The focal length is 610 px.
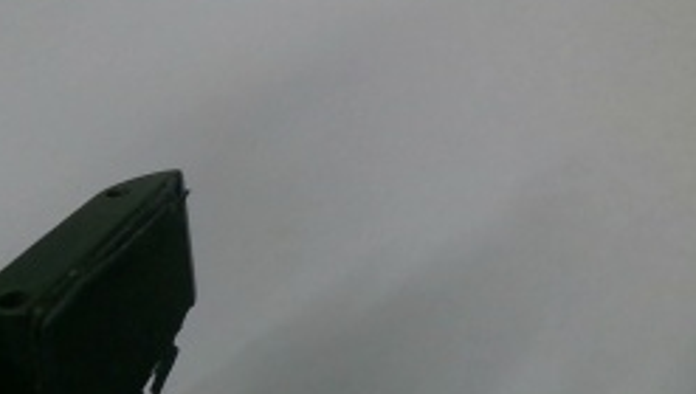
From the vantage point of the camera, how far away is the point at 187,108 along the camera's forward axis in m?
0.17

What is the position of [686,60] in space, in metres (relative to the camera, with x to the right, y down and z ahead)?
(0.101, -0.041, 0.173)

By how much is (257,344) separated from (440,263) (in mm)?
45

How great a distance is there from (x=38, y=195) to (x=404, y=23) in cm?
11.1

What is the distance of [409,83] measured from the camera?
173mm

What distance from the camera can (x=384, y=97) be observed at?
0.17 meters

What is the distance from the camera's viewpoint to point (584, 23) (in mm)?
182

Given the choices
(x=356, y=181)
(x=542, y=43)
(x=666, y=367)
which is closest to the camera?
(x=666, y=367)

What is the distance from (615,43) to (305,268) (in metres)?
0.12

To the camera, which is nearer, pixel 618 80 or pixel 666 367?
pixel 666 367

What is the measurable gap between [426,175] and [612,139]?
52mm

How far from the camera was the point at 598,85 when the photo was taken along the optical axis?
169 millimetres

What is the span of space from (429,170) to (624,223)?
0.165 feet

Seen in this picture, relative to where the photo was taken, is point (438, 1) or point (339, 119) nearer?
point (339, 119)

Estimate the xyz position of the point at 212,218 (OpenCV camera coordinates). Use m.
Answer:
(-0.033, 0.005, 0.154)

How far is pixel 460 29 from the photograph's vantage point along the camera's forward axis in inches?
7.19

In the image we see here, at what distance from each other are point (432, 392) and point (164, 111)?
0.10 metres

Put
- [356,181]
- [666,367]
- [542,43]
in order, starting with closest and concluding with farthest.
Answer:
1. [666,367]
2. [356,181]
3. [542,43]

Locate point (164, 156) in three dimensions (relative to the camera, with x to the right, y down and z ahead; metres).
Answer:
(-0.047, -0.011, 0.163)

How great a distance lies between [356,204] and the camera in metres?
0.15

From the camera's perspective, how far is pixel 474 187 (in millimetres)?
155

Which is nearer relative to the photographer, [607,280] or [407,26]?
[607,280]

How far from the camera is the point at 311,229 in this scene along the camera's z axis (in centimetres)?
15.1
